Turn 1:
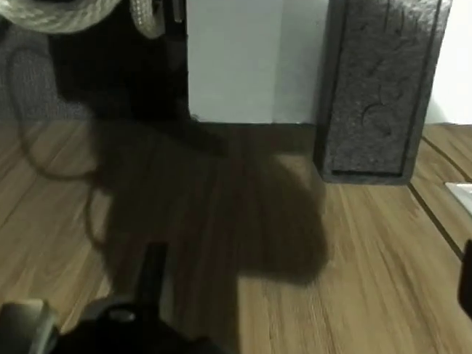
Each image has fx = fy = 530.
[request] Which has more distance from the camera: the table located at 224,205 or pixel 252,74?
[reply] The table located at 224,205
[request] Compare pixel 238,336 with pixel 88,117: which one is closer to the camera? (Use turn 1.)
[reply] Pixel 238,336
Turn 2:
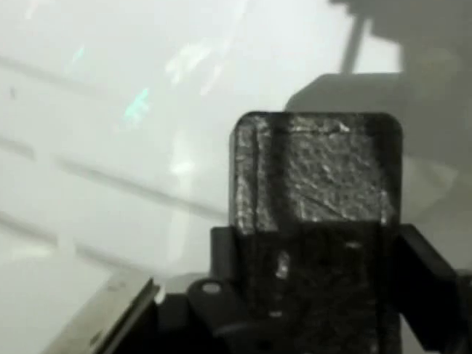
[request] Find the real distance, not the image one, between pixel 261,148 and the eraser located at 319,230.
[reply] ~3.1cm
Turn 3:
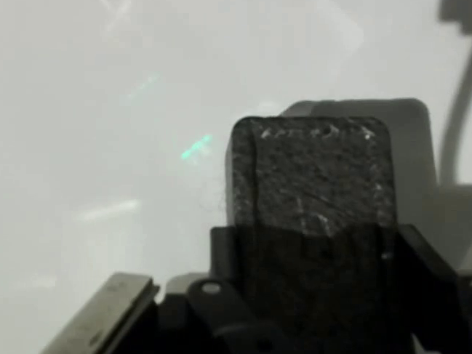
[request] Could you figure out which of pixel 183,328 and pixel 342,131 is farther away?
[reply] Pixel 342,131
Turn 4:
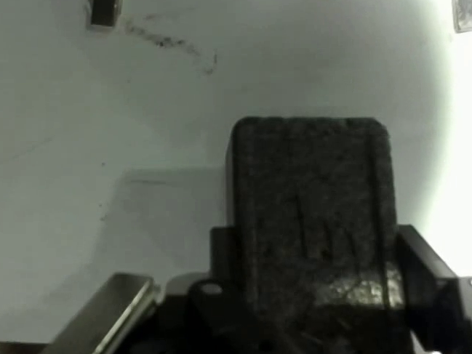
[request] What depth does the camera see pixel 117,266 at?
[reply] ~22.3cm
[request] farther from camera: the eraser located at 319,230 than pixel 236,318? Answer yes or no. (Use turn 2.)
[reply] Yes
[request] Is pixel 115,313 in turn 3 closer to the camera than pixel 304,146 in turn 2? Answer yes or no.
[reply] Yes
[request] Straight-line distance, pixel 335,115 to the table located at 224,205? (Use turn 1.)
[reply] ~54.6cm
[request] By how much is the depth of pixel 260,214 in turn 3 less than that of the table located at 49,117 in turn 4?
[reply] 6.4cm
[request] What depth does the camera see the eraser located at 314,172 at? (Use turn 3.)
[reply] ~16.2cm
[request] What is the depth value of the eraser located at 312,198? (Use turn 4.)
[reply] ~15.9cm
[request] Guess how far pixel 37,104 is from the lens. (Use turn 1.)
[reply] ~124.1cm
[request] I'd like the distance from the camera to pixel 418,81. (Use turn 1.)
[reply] ~28.3cm
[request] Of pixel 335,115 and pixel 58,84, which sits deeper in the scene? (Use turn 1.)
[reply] Pixel 58,84
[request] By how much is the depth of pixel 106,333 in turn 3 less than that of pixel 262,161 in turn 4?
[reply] 6.0cm
